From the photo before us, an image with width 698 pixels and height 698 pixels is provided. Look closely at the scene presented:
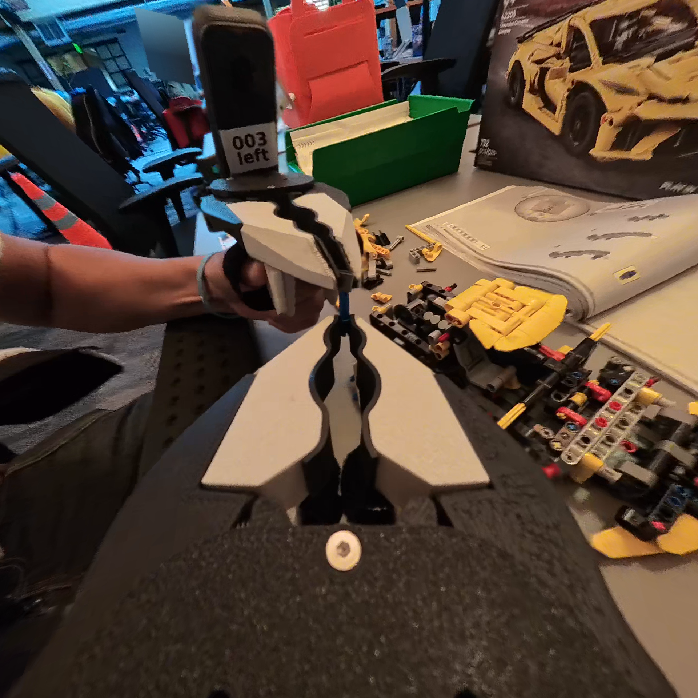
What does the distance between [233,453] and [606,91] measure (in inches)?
21.48

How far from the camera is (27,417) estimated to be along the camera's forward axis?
43.5cm

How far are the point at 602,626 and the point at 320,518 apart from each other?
0.544 ft

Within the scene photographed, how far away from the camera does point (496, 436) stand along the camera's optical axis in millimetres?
74

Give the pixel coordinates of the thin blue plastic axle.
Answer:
[343, 311]

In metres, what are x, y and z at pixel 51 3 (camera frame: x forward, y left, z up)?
(4.189, 4.261, 4.942)

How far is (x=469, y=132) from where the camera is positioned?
69.1 cm

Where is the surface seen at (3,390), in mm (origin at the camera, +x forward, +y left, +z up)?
(386, 456, -54)

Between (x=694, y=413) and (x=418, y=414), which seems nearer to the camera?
(x=418, y=414)

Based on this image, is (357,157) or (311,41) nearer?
(357,157)

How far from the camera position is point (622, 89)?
0.336 metres

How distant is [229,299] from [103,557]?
0.244 meters

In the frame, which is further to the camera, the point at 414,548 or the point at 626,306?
the point at 626,306

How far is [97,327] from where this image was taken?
13.00 inches

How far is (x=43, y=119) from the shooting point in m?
0.883

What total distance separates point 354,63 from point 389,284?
0.893 m

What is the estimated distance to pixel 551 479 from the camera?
0.584 ft

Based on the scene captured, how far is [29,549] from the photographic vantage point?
271 millimetres
